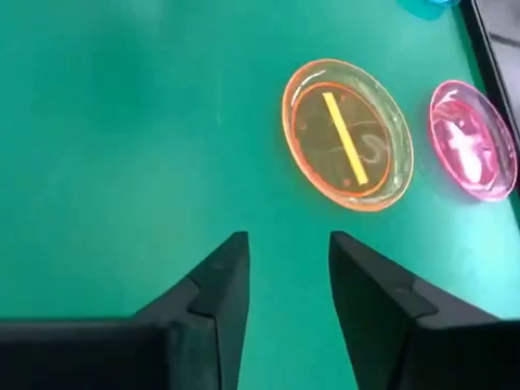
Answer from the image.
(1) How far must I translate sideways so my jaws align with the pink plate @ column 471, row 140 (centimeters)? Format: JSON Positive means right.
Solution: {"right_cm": 25.6}
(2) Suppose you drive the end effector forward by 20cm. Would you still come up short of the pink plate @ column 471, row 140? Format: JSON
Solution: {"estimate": true}
